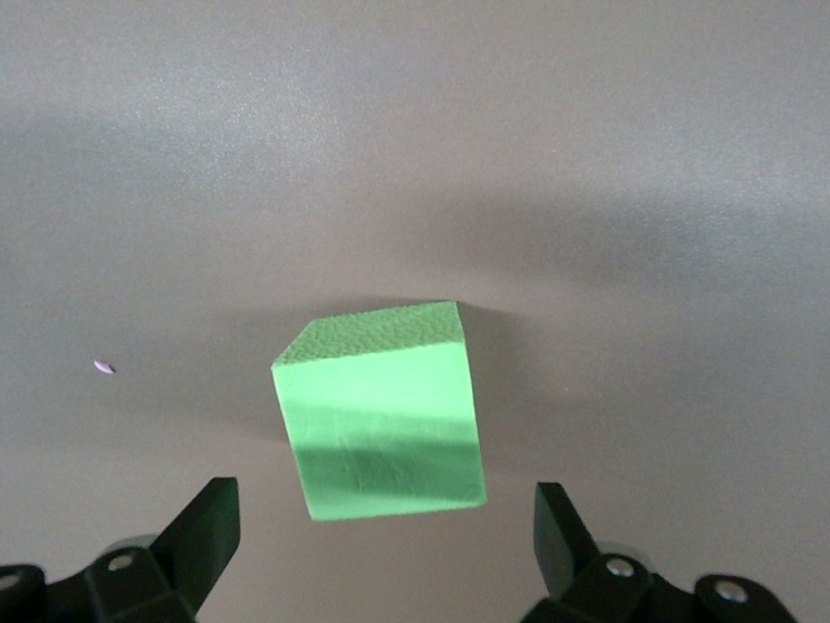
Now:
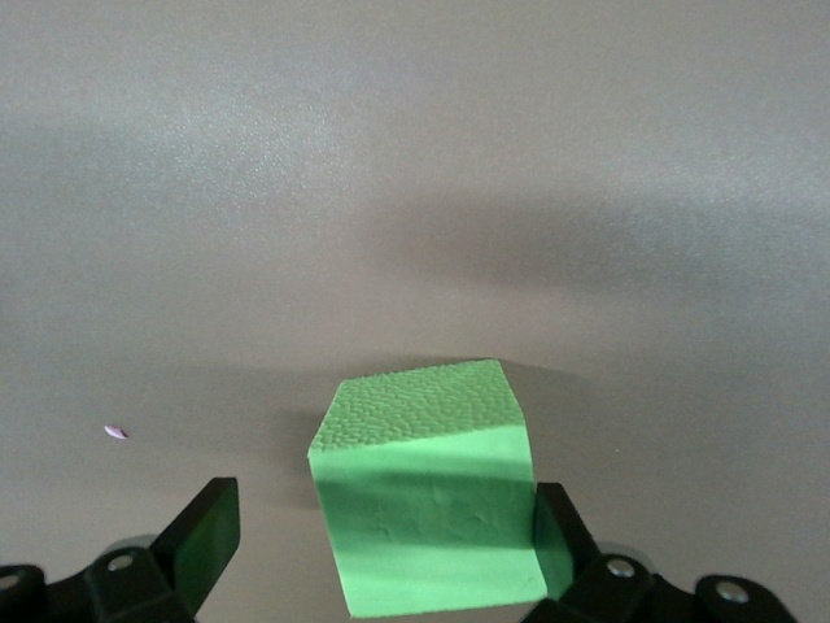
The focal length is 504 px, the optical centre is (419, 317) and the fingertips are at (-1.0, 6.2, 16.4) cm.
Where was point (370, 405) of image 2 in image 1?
[333, 334]
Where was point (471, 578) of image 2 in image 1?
[418, 485]
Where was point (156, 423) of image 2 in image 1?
[141, 359]
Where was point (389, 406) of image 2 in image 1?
[350, 334]
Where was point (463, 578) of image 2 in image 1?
[412, 486]
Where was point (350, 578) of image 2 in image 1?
[311, 486]
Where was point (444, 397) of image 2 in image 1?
[399, 327]
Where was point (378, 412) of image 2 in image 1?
[339, 338]
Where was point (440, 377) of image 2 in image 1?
[400, 314]
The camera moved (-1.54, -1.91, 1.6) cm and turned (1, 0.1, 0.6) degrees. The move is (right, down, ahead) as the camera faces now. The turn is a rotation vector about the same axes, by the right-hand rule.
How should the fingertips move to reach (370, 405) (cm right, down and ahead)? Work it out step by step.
In image 1: (333, 334)
Lens distortion: small
With the camera's turn undone = (333, 334) rotated by (-1, -0.1, -0.6) degrees = (332, 344)
Parallax in y = 344 - 405 = -61 px
Pixels from centre = 344 - 317 = 27 px
Depth = (focal length * move down - pixels from centre * move ahead) / parallax = (504 * (-1.91) - 27 * 1.6) / (-61) = (-962.64 - 43.2) / (-61) = -1005.84 / (-61) = 16.5 cm
Right of the camera = (x - centre x) * depth / focal length = (370 - 419) * 16.5 / 504 = -1.6 cm
Down from the camera = (y - centre y) * depth / focal length = (405 - 317) * 16.5 / 504 = 2.9 cm
Offset = (right, down, depth) - fingertips = (-1.6, 2.9, 16.5) - (-1.0, 6.2, 16.4) = (-0.6, -3.3, 0.1) cm
Between the fingers? no
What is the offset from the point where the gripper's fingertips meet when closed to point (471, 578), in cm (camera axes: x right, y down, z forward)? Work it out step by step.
In image 1: (418, 485)
Lens distortion: small
With the camera's turn undone = (418, 485) rotated by (-1, -0.1, -0.6) degrees = (419, 495)
Parallax in y = 495 - 578 = -83 px
Pixels from centre = 495 - 317 = 178 px
Depth = (focal length * move down - pixels from centre * move ahead) / parallax = (504 * (-1.91) - 178 * 1.6) / (-83) = (-962.64 - 284.8) / (-83) = -1247.44 / (-83) = 15.0 cm
Right of the camera = (x - centre x) * depth / focal length = (471 - 419) * 15.0 / 504 = 1.5 cm
Down from the camera = (y - centre y) * depth / focal length = (578 - 317) * 15.0 / 504 = 7.8 cm
Offset = (right, down, depth) - fingertips = (1.5, 7.8, 15.0) - (-1.0, 6.2, 16.4) = (2.5, 1.6, -1.4) cm
Between the fingers? maybe
